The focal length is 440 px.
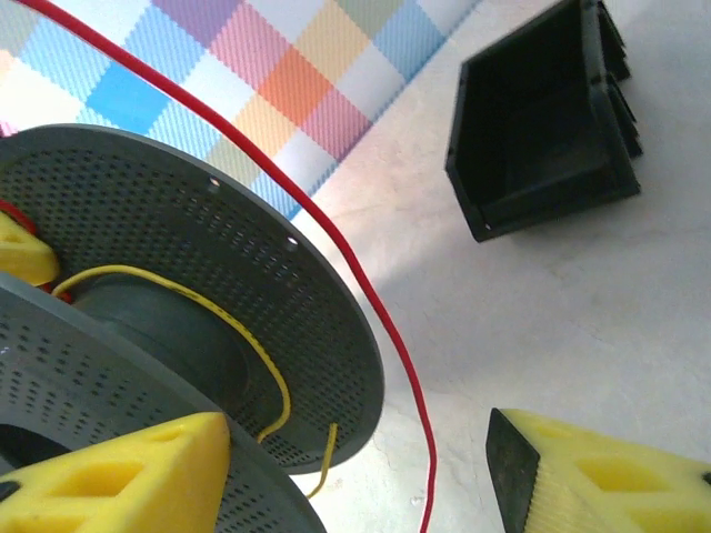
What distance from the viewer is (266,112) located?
69.6cm

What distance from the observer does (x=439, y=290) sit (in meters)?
0.401

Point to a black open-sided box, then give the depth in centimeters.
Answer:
(544, 122), 40.7 centimeters

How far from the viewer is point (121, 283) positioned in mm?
168

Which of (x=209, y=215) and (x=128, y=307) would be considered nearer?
(x=209, y=215)

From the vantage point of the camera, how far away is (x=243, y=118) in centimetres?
69.3

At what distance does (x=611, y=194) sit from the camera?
28.6 cm

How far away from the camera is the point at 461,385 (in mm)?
333

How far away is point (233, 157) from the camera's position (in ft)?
2.369

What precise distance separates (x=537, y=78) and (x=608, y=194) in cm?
17.3

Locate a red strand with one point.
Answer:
(383, 317)

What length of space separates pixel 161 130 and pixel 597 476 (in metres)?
0.732

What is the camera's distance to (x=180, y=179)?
0.133 metres

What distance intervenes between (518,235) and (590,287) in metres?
0.083

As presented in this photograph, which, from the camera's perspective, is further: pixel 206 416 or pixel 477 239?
pixel 477 239

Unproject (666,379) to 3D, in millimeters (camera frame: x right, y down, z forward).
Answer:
(174, 61, 238)

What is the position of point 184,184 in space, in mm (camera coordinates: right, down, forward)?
(-51, -26, 134)

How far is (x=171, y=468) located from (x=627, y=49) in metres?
0.473

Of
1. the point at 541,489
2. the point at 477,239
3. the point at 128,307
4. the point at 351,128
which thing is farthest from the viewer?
the point at 351,128
